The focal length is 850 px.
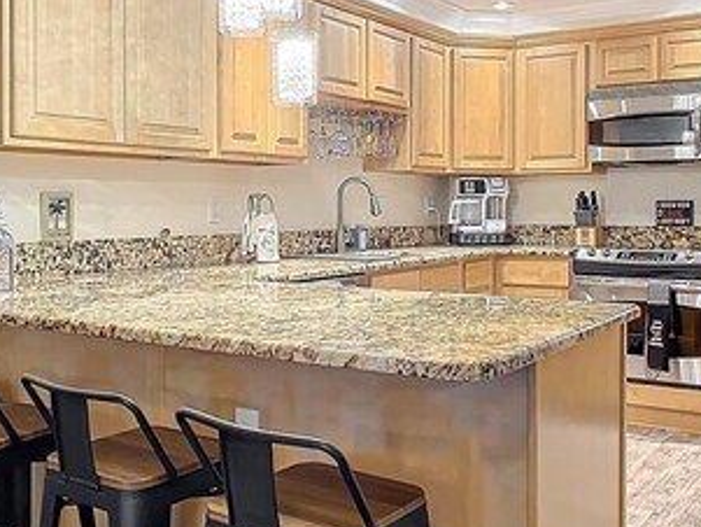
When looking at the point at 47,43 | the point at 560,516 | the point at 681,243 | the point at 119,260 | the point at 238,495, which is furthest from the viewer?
the point at 681,243

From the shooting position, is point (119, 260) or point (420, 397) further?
point (119, 260)

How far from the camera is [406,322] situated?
6.66ft

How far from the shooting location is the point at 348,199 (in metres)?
5.05

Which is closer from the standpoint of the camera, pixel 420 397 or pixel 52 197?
pixel 420 397

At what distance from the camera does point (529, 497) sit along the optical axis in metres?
1.77

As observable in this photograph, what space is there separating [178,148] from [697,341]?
3.00 m

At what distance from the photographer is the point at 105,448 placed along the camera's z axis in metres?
2.02

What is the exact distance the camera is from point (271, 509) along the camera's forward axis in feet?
5.14

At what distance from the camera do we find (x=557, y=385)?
1.87 metres

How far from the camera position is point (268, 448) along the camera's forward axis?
1541 mm

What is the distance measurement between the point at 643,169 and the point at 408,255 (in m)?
1.78

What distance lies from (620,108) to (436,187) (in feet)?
4.59

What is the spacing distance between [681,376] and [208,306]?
3.25m

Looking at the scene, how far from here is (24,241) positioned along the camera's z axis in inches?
125

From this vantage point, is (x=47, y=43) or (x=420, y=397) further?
(x=47, y=43)

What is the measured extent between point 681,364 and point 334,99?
2.39 metres

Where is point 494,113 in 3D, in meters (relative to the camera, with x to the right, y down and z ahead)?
(0.96, -1.00, 5.59)

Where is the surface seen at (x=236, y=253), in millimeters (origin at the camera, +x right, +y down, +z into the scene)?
(-551, -55, 4135)

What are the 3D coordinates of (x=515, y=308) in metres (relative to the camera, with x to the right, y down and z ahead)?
(0.43, 0.12, 2.23)

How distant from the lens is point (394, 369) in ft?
5.19

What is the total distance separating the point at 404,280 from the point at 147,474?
268 centimetres

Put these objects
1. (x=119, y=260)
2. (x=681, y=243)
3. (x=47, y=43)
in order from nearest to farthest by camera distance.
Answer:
(x=47, y=43) → (x=119, y=260) → (x=681, y=243)
